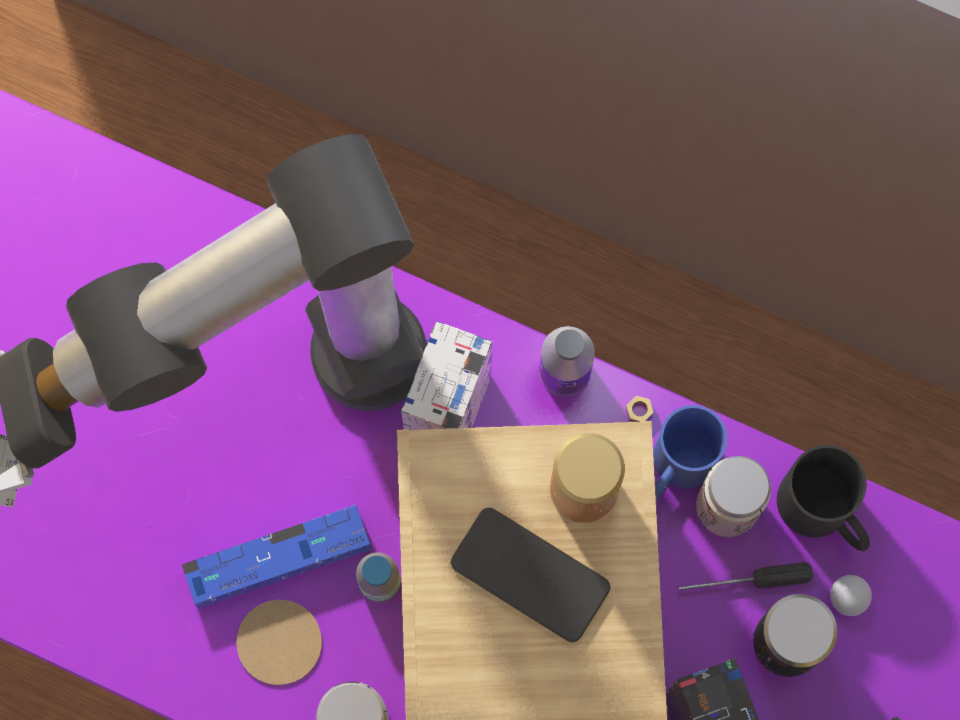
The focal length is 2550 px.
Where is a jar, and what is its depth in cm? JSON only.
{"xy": [733, 496], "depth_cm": 257.1}
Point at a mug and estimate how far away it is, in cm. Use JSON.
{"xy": [688, 447], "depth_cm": 271.3}
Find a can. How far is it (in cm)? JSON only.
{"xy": [586, 477], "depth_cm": 234.3}
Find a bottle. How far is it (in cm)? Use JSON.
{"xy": [378, 577], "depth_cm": 259.5}
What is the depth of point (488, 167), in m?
3.504
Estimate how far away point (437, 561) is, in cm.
244.9
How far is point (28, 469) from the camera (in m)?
2.327
